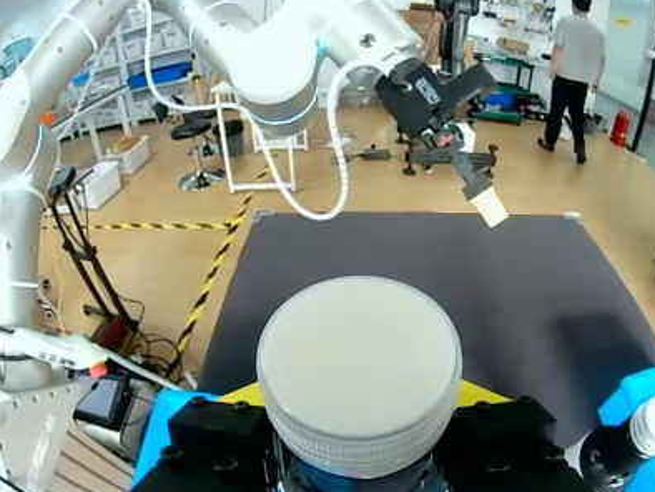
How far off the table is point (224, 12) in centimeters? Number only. 38.3
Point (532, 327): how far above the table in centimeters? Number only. 0.0
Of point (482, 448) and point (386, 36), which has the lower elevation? point (482, 448)
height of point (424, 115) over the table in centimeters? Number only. 26.7
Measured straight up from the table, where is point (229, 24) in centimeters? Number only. 36.2
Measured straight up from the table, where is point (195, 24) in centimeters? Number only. 37.1
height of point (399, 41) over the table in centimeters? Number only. 33.8
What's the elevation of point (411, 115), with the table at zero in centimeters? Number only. 26.5
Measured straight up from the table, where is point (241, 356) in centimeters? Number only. 0.0
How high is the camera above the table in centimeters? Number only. 36.8
